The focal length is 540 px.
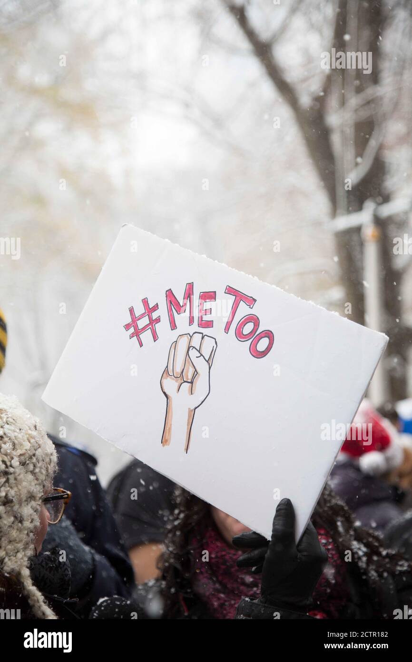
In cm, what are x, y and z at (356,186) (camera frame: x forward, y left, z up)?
(421, -118, 113)

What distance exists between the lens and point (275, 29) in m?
3.94

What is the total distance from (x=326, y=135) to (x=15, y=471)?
12.7ft

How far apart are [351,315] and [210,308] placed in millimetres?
2653

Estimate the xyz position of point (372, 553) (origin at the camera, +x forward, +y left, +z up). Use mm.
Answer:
(1554, -482, -645)

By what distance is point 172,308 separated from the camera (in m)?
1.14

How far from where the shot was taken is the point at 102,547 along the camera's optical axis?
5.08 feet

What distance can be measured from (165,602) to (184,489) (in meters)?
0.31

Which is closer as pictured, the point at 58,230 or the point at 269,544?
the point at 269,544

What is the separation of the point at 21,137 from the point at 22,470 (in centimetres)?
439

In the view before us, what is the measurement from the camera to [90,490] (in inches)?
60.9

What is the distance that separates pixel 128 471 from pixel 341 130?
3.24m

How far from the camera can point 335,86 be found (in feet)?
13.7

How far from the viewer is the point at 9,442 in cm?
90

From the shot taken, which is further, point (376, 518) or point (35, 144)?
point (35, 144)

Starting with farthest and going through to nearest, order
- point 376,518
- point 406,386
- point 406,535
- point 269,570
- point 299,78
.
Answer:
point 406,386 → point 299,78 → point 376,518 → point 406,535 → point 269,570

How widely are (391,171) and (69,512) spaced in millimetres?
3895

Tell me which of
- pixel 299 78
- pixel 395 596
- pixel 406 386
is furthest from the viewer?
pixel 406 386

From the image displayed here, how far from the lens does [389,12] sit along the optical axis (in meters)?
3.76

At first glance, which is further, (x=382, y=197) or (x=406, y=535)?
(x=382, y=197)

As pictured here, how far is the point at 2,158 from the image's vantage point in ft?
15.1

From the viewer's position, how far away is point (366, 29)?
3693 mm

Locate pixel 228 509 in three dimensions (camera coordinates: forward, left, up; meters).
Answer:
(1.06, -0.04, -0.35)
